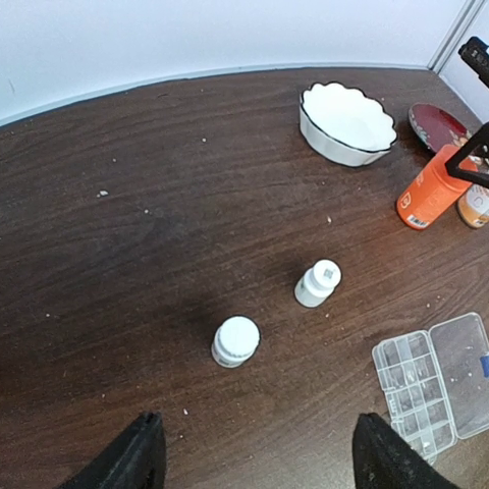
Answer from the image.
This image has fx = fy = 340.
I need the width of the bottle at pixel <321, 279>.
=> 2.9 centimeters
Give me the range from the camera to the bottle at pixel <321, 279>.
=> 28.7 centimeters
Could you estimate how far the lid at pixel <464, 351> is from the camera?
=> 33.7 centimeters
